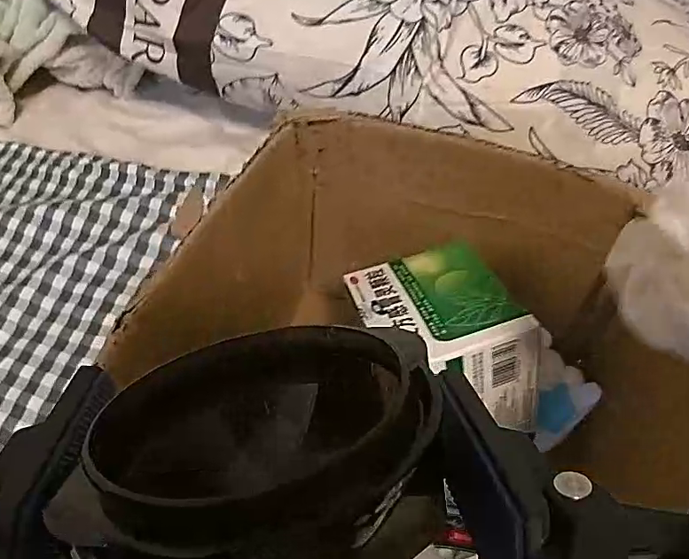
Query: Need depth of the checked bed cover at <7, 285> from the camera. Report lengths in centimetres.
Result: 36.7
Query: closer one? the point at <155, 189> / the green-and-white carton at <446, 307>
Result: green-and-white carton at <446, 307>
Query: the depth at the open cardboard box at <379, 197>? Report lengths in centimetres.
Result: 31.6
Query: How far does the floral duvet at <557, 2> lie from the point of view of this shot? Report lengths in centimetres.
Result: 43.8
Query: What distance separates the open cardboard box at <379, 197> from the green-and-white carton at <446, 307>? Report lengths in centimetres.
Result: 8.4
